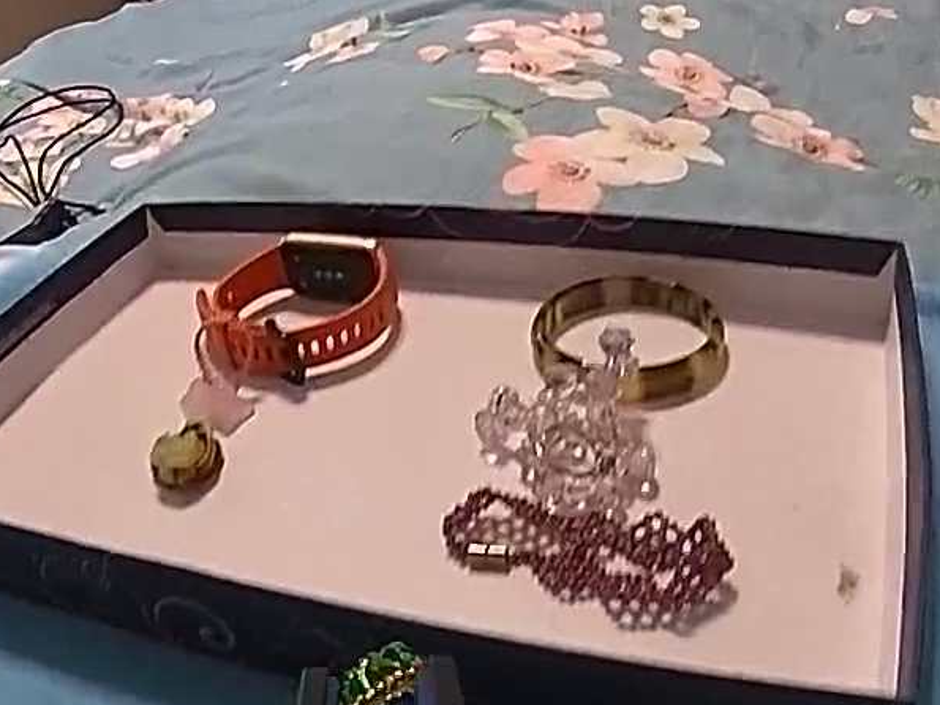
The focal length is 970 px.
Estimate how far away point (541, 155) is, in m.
0.560
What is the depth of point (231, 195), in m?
0.604
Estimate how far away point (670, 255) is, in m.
0.311
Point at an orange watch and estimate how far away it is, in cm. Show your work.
Position in the image: (349, 274)
Edges: (218, 359), (385, 257)
Size in pixels = √((385 - 218)² + (359 - 257)²) = 196 px
Real size ≈ 6.8 cm
Depth = focal length × real size / size in pixels = 970 × 6.8 / 196 = 33.7 cm
